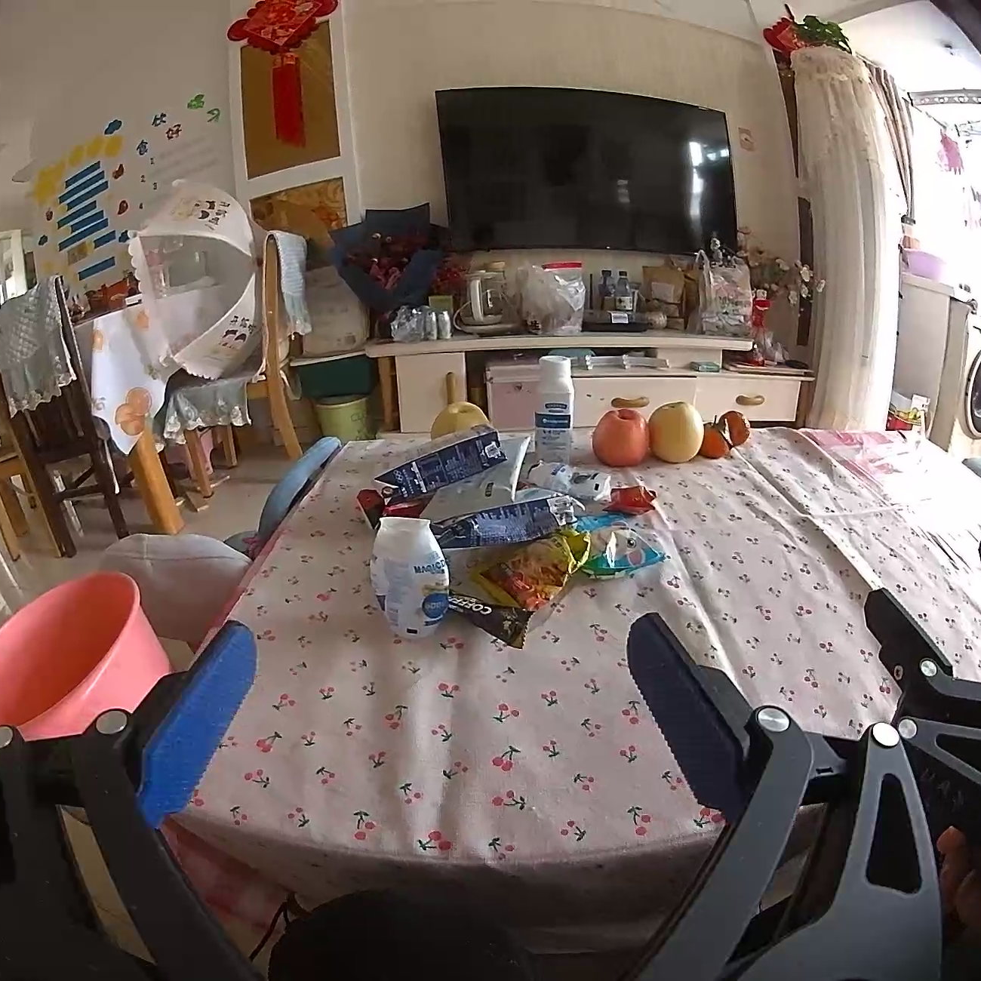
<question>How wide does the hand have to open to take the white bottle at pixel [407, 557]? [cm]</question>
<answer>5.8</answer>
